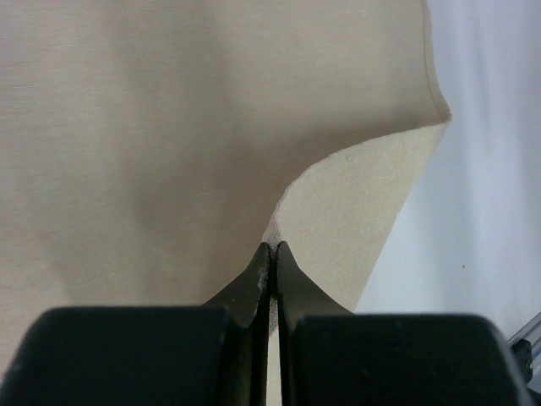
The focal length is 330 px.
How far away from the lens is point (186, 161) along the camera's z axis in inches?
8.86

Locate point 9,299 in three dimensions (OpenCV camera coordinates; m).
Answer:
(-0.149, 0.054, 0.184)

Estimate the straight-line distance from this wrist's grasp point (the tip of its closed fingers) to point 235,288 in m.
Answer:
0.057

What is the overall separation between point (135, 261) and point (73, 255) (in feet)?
0.118

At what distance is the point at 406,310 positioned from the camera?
0.355 meters

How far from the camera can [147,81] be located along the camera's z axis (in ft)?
0.682

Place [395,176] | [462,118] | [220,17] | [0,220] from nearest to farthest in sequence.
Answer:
[0,220], [220,17], [395,176], [462,118]

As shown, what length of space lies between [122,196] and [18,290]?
76 millimetres

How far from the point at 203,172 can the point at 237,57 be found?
8.6 cm

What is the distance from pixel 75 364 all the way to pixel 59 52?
0.690 feet

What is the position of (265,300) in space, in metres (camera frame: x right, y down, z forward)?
(-0.003, 0.026, 0.090)

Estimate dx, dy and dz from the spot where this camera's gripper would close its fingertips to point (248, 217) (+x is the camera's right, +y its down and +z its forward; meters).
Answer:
(-0.019, -0.008, 0.102)

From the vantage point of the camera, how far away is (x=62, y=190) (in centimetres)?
19.2

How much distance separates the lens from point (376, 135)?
1.003ft

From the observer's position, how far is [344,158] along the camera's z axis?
11.02 inches

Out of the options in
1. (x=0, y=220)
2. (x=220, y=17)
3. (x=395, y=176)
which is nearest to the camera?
(x=0, y=220)

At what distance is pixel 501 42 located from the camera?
0.388 meters

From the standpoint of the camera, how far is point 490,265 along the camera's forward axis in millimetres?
429

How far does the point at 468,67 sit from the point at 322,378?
42.7 centimetres

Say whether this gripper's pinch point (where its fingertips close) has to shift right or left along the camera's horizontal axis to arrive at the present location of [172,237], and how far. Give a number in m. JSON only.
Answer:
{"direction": "left", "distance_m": 0.068}

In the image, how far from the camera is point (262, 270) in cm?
10.9

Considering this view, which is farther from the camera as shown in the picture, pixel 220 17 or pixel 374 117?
pixel 374 117

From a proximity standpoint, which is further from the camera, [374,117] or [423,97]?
[423,97]

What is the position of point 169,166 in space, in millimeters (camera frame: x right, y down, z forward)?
(-70, -25, 220)

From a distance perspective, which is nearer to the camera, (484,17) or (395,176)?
(395,176)

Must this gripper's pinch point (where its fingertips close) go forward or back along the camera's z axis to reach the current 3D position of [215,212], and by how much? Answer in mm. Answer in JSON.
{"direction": "forward", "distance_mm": 89}

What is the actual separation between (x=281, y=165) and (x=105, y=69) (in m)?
0.134
